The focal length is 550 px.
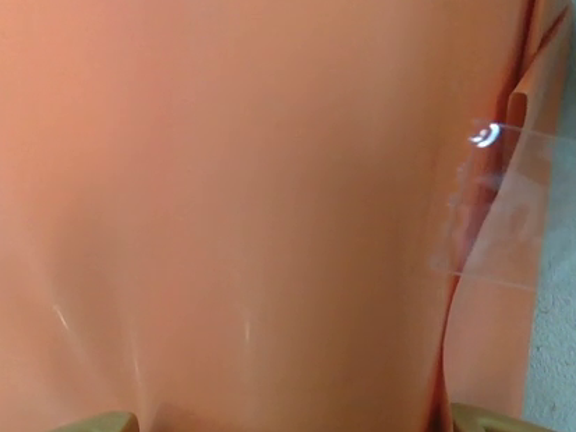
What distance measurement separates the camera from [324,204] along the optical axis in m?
0.088

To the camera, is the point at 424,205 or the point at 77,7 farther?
the point at 77,7

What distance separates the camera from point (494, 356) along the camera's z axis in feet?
0.352

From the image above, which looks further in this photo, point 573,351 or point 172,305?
point 573,351

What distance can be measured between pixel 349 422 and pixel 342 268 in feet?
0.075

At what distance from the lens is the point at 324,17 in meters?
0.095

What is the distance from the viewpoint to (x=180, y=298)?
0.094 meters

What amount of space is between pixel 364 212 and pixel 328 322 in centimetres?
1.8

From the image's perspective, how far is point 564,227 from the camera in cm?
12.7

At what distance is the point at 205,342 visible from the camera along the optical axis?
0.088m

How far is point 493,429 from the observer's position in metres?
0.081

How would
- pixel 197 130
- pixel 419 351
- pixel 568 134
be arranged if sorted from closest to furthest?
pixel 419 351
pixel 197 130
pixel 568 134

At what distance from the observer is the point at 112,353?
103 mm

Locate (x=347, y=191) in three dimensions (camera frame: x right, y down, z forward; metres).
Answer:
(0.010, -0.004, 0.088)

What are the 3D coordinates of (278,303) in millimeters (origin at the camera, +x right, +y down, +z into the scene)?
(-2, 14, 85)

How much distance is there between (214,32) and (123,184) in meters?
0.035

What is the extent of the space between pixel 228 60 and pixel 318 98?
2.1 cm

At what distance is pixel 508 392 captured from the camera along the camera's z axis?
114 millimetres

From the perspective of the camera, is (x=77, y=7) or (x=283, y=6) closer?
(x=283, y=6)

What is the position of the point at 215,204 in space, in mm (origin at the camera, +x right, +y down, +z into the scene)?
(-13, -2, 97)

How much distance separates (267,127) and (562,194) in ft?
0.250

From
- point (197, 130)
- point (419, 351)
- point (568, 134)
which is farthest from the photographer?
point (568, 134)
